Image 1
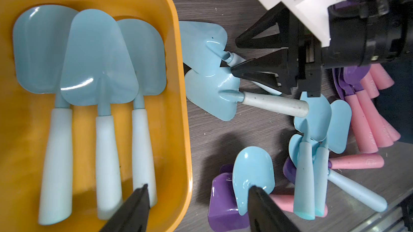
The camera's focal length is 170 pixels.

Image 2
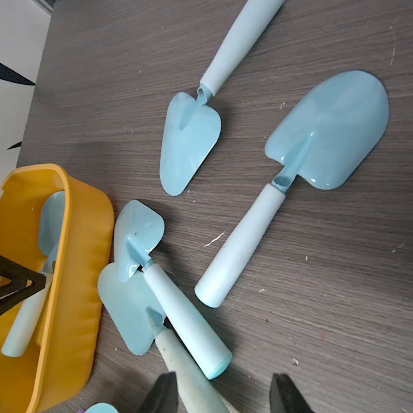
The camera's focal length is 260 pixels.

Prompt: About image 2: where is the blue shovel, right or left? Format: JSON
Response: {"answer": "right"}

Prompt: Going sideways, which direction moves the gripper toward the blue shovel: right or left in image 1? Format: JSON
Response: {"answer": "left"}

